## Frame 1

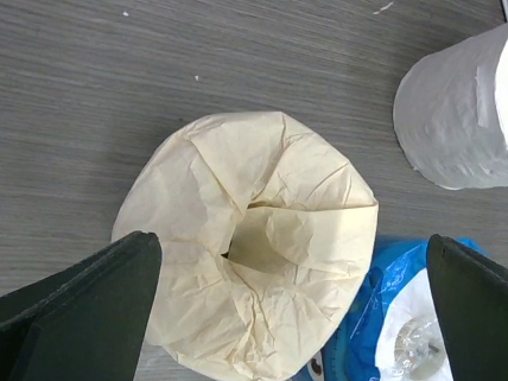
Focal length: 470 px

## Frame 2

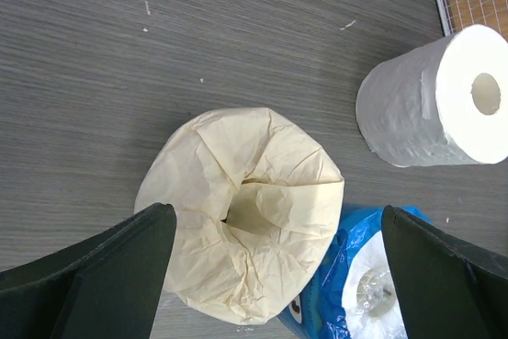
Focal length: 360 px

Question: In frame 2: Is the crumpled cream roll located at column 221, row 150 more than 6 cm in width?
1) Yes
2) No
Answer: 1)

